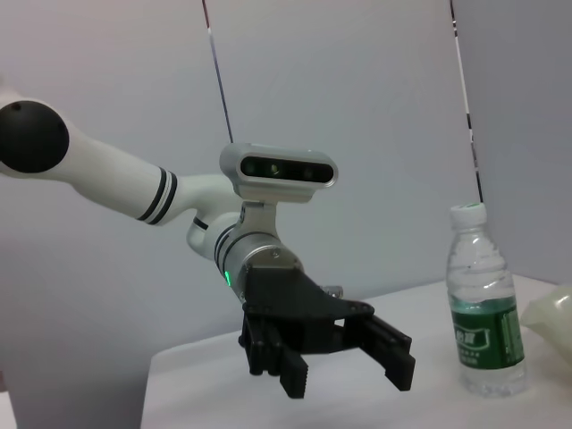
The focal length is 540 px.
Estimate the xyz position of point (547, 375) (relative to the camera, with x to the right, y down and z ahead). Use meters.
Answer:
(0.248, 0.155, 0.531)

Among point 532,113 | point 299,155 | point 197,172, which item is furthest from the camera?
point 197,172

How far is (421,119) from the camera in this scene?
91.9 centimetres

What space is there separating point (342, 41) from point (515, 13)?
262 millimetres

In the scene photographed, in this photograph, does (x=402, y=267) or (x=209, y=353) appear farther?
(x=402, y=267)

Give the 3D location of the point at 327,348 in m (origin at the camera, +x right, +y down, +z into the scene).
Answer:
(0.025, 0.092, 0.379)

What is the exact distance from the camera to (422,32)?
2.980 feet

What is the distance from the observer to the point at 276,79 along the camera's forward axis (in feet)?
2.904

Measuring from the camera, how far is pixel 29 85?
0.828 m

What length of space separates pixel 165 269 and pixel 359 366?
0.381m

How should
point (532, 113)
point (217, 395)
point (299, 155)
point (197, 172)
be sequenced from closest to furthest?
point (299, 155) < point (217, 395) < point (532, 113) < point (197, 172)

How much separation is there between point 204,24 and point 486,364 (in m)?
0.655

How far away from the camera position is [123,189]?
504mm

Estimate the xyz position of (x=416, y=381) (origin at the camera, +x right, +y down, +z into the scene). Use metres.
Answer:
(0.130, 0.173, 0.571)

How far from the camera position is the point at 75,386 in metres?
0.858

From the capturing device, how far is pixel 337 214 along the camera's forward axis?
0.915 meters

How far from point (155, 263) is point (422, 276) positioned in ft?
1.482

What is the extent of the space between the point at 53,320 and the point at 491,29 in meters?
0.803

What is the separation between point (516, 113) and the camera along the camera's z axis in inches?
31.92

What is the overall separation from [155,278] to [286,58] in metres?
0.415

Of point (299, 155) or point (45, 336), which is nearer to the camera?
point (299, 155)

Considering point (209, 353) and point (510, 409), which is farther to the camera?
point (209, 353)

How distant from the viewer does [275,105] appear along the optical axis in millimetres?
888
